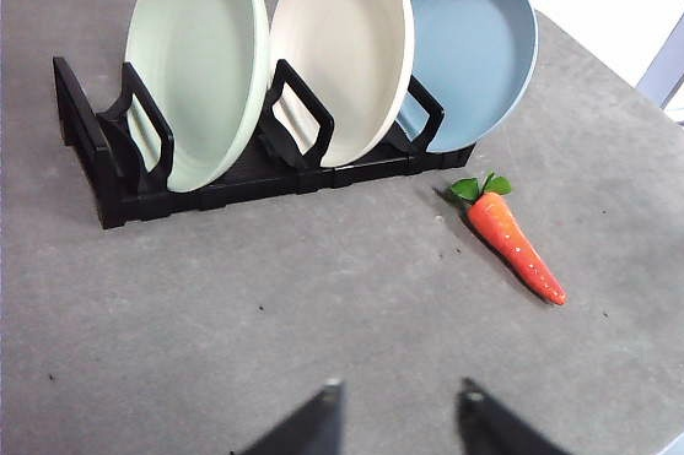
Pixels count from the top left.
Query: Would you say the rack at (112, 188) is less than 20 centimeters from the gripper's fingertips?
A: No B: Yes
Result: A
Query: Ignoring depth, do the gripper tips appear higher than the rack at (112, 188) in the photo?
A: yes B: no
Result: B
